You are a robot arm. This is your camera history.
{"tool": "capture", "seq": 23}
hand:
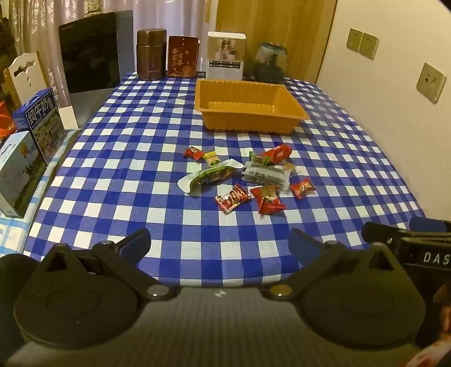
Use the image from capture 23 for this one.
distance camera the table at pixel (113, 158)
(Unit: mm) 391 millimeters
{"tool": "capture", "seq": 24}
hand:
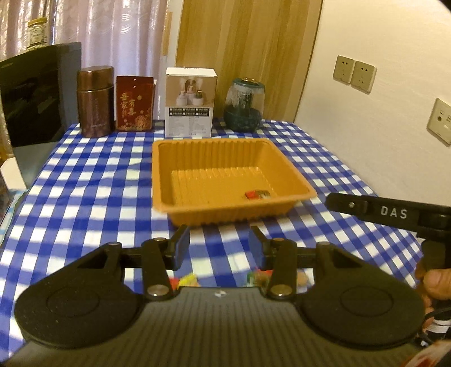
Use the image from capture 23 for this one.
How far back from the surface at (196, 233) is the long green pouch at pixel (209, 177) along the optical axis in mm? 56 millimeters
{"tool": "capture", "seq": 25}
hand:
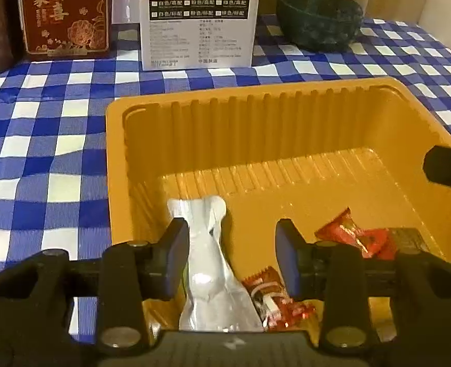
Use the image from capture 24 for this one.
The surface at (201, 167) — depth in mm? 475 millimeters
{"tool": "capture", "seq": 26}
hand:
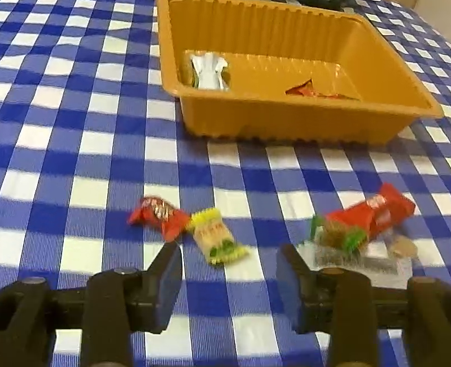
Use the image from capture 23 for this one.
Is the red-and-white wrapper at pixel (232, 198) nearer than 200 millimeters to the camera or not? no
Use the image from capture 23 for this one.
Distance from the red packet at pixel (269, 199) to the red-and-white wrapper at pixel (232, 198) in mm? 60 millimeters
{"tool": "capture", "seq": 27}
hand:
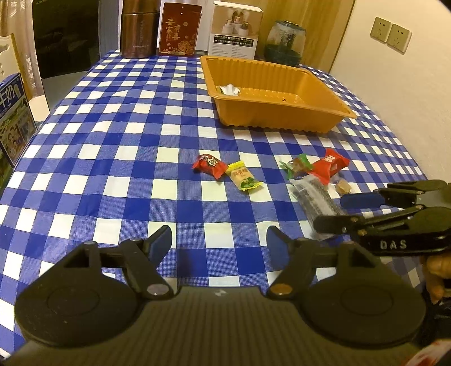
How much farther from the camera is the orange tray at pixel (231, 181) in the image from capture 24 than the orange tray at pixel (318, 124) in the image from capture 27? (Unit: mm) 116 millimeters
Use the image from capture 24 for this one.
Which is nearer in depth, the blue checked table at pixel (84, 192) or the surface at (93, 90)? the blue checked table at pixel (84, 192)
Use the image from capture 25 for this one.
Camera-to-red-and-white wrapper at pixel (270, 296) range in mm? 238 millimeters
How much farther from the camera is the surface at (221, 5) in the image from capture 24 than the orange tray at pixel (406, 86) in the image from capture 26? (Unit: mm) 75 millimeters
